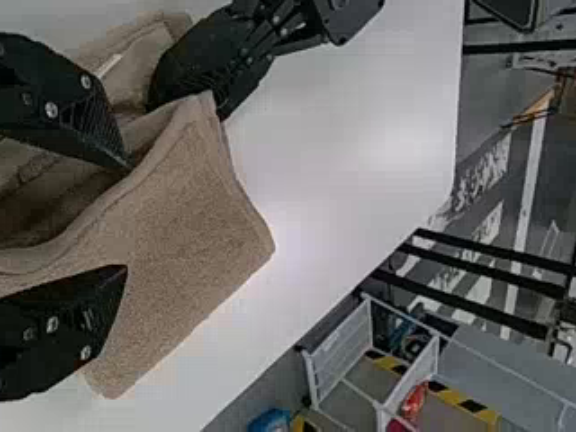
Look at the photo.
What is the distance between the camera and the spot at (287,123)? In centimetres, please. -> Roughly 39.3 cm from the viewpoint.
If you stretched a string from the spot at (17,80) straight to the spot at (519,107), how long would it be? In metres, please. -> 4.455 m
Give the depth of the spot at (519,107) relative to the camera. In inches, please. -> I'd estimate 150.6 in.
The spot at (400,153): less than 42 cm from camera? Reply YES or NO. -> NO.
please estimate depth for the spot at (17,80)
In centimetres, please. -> Around 12.8 cm.
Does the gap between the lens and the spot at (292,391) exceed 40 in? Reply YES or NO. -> YES.
